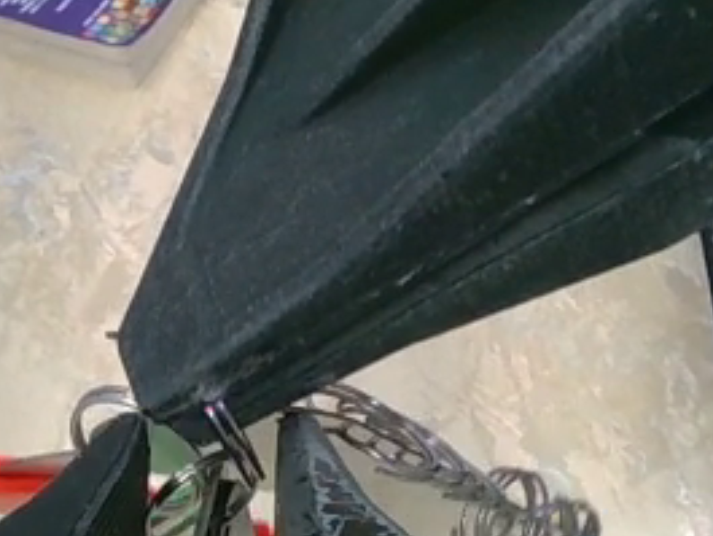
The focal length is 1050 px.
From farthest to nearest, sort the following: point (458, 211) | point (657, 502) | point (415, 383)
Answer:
point (415, 383) → point (657, 502) → point (458, 211)

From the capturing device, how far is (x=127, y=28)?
0.570 meters

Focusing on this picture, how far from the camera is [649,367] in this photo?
482 mm

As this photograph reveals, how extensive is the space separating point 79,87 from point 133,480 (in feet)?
1.581

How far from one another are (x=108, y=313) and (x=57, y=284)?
1.27 inches

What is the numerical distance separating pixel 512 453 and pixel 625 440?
0.049m

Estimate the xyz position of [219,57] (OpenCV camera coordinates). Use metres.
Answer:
(-0.078, -0.119, 0.590)

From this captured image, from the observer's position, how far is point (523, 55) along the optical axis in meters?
0.120

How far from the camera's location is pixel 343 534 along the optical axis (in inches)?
3.79

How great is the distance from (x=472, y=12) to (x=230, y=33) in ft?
1.628

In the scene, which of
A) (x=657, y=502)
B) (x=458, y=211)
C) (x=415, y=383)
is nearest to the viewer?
(x=458, y=211)

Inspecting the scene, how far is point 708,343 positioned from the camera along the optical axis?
490 millimetres

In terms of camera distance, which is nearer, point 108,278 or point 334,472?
point 334,472

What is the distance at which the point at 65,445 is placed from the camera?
0.456 m

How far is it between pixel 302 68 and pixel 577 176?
0.118 ft

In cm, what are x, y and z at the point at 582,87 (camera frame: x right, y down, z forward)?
(2.3, -1.8, 10.9)

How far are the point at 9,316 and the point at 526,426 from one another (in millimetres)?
246

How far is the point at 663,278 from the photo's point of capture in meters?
0.508

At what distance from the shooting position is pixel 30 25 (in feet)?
1.872

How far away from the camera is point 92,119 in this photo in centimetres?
56.3

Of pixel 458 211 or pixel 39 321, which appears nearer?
pixel 458 211

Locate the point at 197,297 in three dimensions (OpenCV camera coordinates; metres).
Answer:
(-0.019, 0.003, 0.123)

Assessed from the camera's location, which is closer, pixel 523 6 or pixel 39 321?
pixel 523 6
